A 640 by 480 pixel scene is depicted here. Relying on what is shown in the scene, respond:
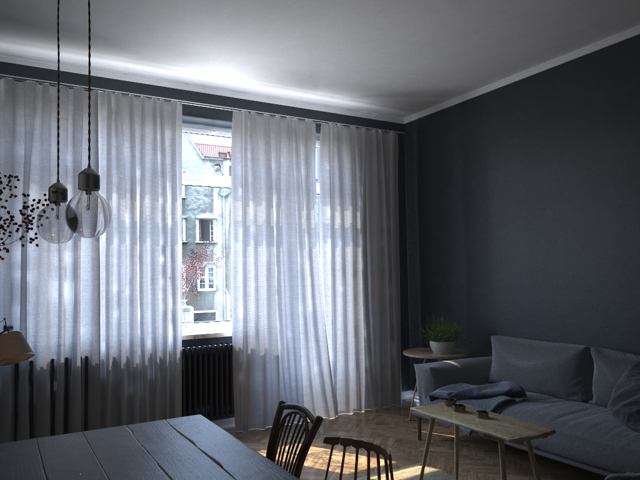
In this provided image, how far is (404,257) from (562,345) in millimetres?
2197

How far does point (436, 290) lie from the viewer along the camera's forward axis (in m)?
5.57

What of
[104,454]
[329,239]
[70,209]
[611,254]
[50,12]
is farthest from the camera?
[329,239]

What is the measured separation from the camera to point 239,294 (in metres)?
4.78

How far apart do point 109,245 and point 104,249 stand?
0.06m

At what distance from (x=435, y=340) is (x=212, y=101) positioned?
9.56 ft

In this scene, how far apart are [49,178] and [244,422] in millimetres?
2488

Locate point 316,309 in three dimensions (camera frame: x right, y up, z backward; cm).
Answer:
(-3, -55, -508)

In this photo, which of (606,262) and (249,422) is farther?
(249,422)

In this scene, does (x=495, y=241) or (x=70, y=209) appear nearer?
(x=70, y=209)

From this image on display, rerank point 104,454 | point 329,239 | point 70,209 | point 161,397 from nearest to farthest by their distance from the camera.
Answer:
point 70,209, point 104,454, point 161,397, point 329,239

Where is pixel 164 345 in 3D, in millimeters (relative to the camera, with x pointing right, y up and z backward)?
(-1242, -768, -4413)

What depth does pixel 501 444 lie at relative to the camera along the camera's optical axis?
2.70m

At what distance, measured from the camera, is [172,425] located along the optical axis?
2242 mm

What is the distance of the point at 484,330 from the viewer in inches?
198

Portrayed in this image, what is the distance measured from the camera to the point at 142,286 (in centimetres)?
434

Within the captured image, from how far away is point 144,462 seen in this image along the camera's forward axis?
5.91ft

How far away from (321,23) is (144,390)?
9.86ft

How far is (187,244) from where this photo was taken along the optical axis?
4.97m

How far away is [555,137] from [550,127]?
0.10m

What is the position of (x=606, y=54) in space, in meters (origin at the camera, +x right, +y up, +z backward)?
(2.09, 1.42, -4.04)

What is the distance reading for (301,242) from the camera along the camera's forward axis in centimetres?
506

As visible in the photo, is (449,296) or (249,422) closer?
(249,422)
